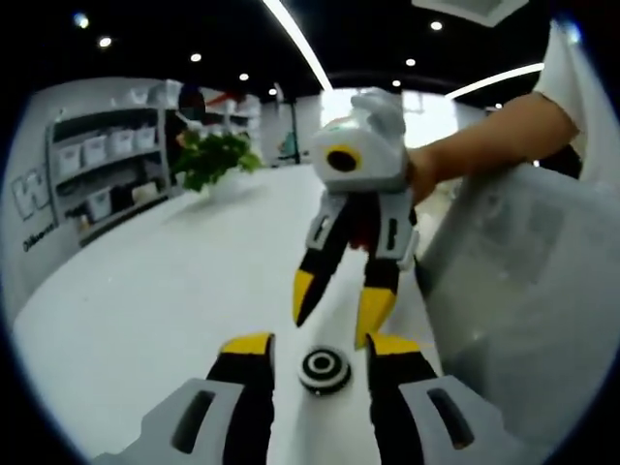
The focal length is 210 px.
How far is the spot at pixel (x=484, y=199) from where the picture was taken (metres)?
0.192 metres
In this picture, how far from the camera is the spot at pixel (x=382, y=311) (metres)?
0.133 metres
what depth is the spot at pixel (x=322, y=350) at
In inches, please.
6.1 inches
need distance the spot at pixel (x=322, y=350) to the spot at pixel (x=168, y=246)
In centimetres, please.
45.1 centimetres
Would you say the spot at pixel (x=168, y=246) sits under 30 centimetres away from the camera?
Nope
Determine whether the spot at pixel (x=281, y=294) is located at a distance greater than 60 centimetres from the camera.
Nope
